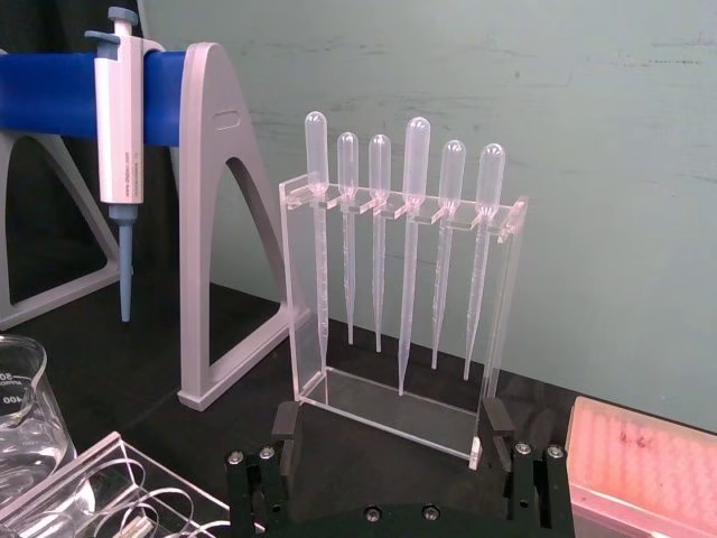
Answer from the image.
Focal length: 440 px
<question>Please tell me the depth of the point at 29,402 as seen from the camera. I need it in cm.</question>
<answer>23.7</answer>
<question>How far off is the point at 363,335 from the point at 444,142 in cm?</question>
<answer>33.5</answer>
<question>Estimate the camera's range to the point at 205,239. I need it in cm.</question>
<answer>33.9</answer>
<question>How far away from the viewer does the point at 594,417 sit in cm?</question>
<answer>28.2</answer>
